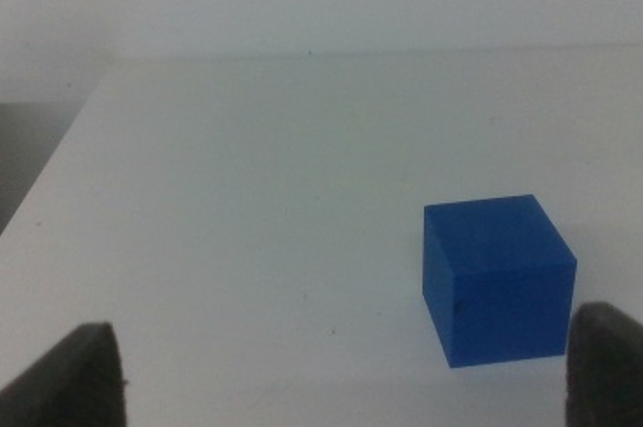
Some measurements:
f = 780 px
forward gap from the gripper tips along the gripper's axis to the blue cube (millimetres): 174
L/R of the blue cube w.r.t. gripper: right
